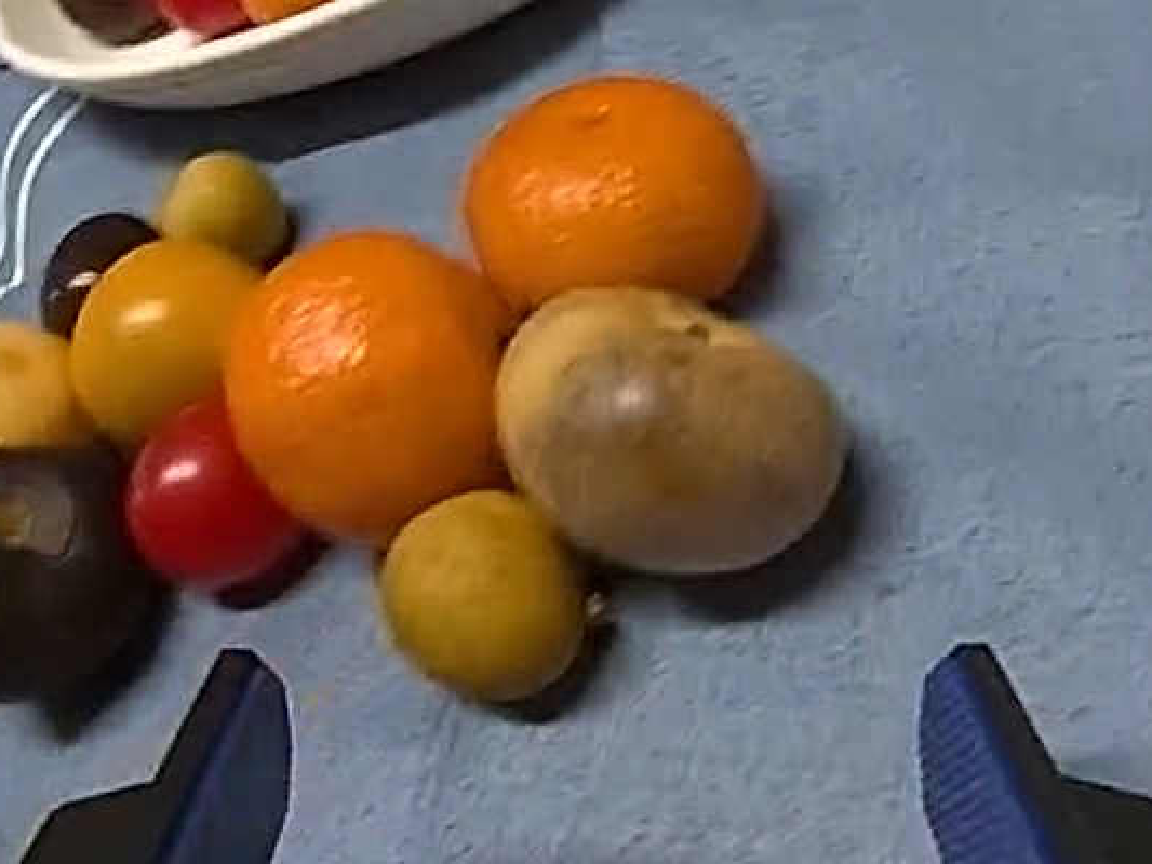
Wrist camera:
What's the z-distance of the small yellow fruit at pixel [478, 590] from the camera?
A) 15.9 centimeters
B) 26.5 centimeters
C) 9.5 centimeters
Answer: A) 15.9 centimeters
How wide do my fingers need to spread to hold the pale mottled fruit at pixel [684, 443]?
A) 4.3 centimeters
B) 1.7 centimeters
C) 2.7 centimeters
D) 6.7 centimeters
Answer: A) 4.3 centimeters
Depth estimate for the pale mottled fruit at pixel [684, 443], please.
A) 9.1 centimeters
B) 40.1 centimeters
C) 24.4 centimeters
D) 14.9 centimeters
Answer: D) 14.9 centimeters
1 centimeter wide hole, the small yellow fruit at pixel [478, 590] pass or not
A) Yes
B) No
Answer: B) No
